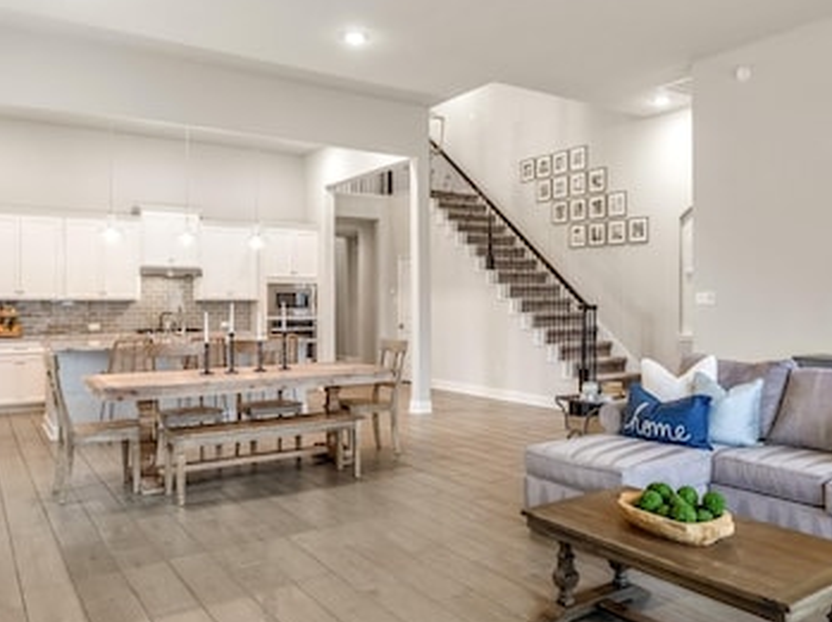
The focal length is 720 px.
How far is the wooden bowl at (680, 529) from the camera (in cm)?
244.7
